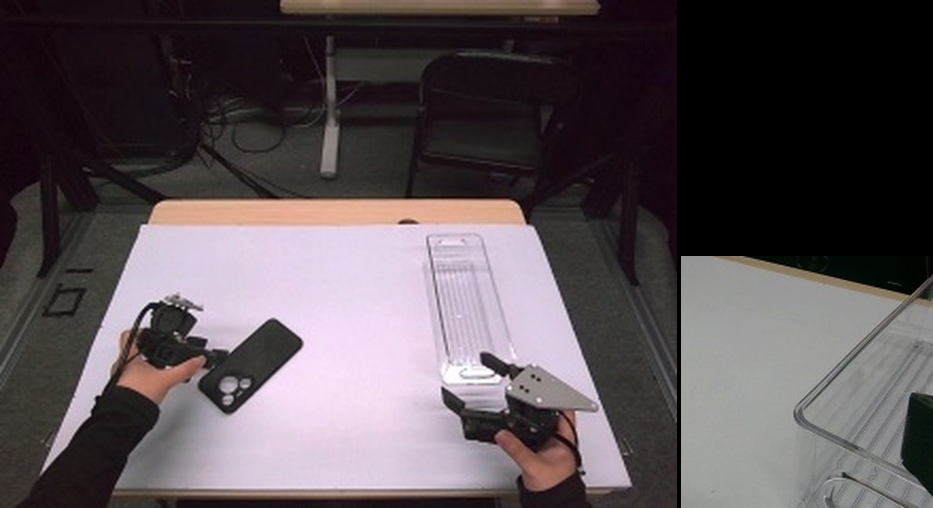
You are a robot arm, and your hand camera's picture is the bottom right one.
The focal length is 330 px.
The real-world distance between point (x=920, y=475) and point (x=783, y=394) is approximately 0.17 m.
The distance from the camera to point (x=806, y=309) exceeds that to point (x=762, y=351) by 0.09 m.
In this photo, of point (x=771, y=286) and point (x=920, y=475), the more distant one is point (x=771, y=286).
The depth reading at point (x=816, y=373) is 0.29 m.
